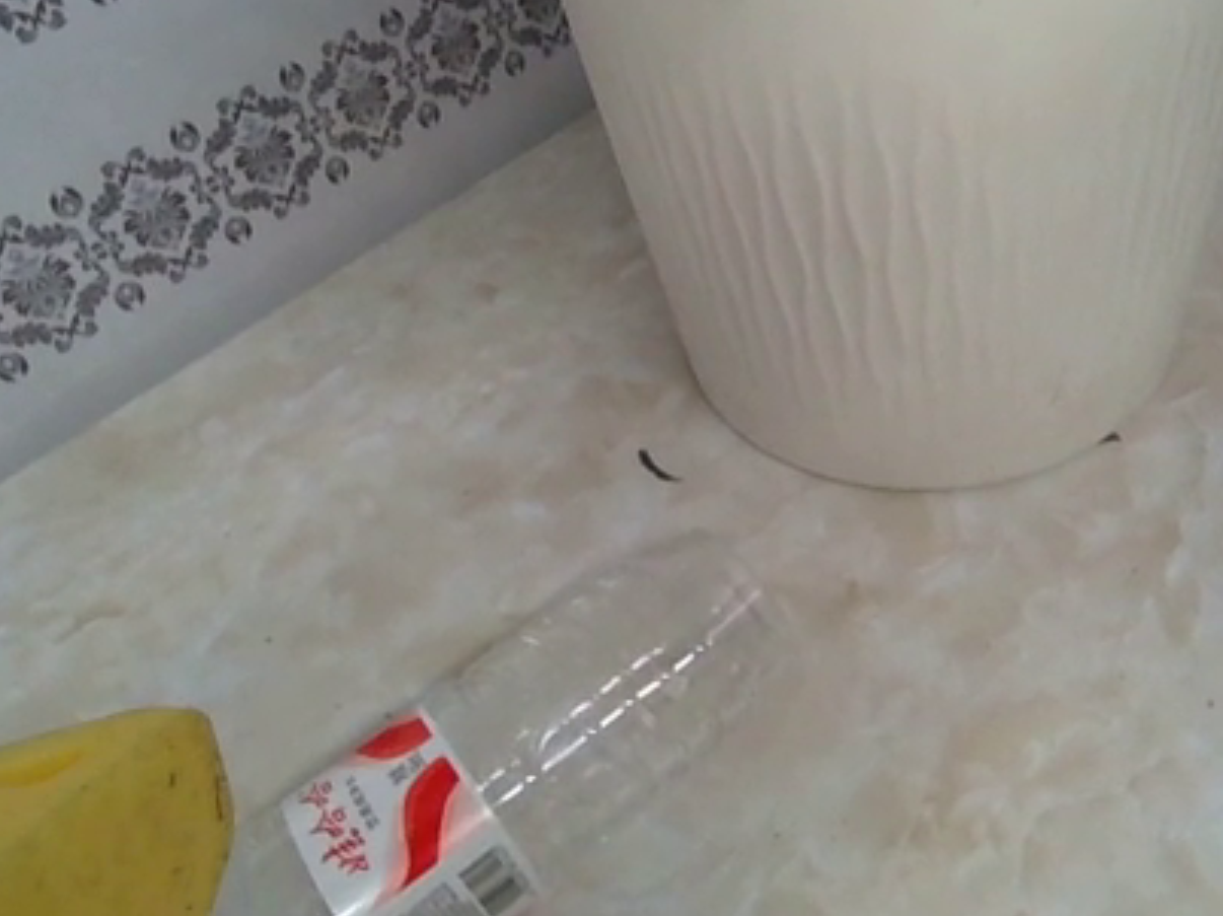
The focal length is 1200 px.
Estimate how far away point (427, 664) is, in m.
0.445
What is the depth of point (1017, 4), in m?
0.303
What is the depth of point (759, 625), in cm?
43.4
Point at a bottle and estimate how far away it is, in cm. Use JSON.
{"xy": [415, 847], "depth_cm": 32.9}
